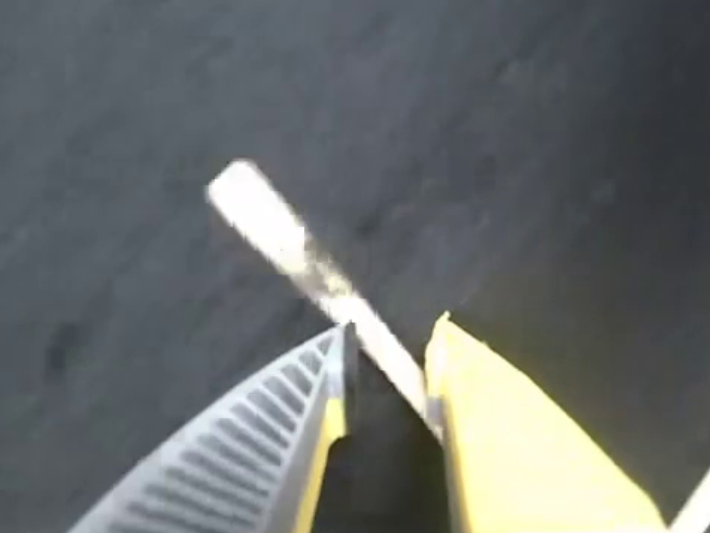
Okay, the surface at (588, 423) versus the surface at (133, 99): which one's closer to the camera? the surface at (133, 99)
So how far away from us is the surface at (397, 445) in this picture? 13.2 cm
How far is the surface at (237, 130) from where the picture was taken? 12.1 cm
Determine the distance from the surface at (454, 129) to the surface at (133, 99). 5.8 cm
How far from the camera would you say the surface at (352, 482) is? 13.4 cm
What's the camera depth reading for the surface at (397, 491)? 13.6 cm
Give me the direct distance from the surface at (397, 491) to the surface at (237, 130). 7.6 cm
